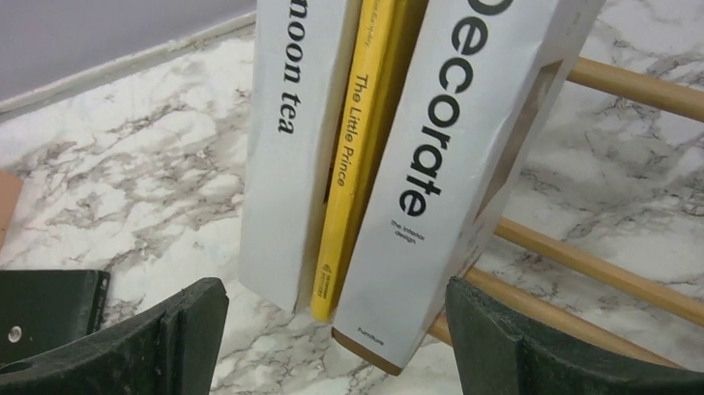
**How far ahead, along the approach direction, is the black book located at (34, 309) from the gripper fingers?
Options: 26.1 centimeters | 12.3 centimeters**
12.3 centimeters

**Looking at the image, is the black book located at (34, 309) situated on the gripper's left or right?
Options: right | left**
left

